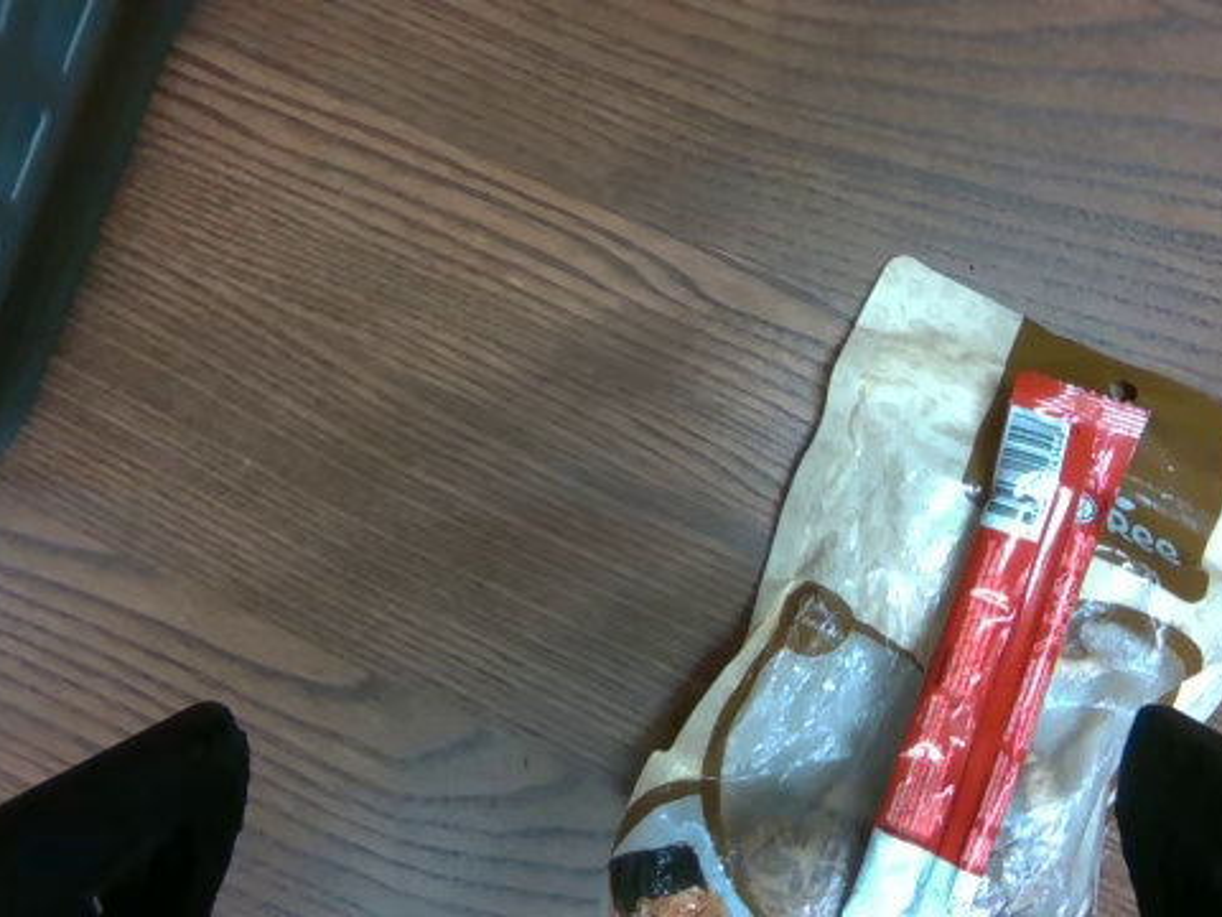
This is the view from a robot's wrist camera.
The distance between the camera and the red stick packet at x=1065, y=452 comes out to 211 mm.
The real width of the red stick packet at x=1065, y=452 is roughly 28 mm.
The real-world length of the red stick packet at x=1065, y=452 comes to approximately 124 mm.
